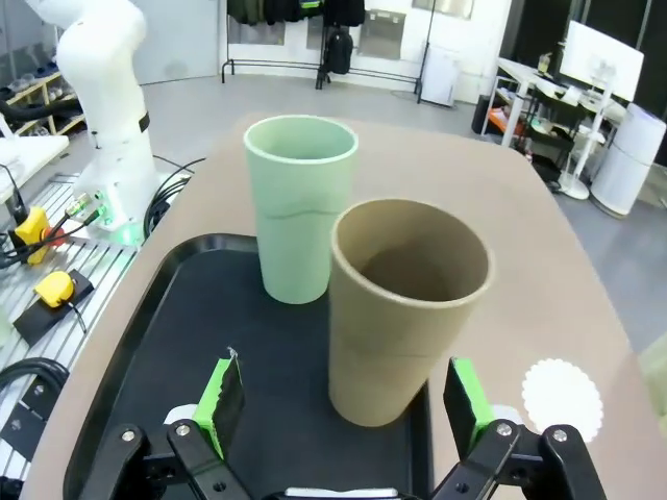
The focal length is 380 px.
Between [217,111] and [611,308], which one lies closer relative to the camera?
[611,308]

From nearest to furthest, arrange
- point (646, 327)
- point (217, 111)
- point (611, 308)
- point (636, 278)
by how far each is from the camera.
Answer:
point (611, 308)
point (646, 327)
point (636, 278)
point (217, 111)

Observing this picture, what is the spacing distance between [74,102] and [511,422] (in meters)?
0.74

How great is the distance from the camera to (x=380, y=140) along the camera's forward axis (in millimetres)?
660

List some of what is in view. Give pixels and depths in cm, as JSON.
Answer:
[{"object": "mint cup", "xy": [301, 209], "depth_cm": 27.0}, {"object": "bare coaster", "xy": [563, 398], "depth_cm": 29.8}, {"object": "brown cup", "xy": [405, 307], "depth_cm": 15.9}]

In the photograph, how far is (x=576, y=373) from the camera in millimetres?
319

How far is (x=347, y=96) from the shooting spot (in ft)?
11.16

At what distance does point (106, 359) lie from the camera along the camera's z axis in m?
0.28

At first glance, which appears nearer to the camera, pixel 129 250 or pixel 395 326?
pixel 395 326

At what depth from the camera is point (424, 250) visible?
0.23 m

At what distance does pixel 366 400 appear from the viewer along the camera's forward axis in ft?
0.78

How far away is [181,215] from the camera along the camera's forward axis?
1.465ft

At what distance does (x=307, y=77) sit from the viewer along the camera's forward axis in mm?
3708

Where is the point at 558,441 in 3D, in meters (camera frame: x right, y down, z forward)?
(0.063, 0.050, 0.084)

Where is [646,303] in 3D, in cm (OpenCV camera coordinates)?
(187.2, 25.1, 169.9)

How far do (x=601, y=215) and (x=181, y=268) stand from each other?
3.00m

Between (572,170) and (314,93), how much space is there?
2441 mm

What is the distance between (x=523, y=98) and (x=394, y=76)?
1.68 metres
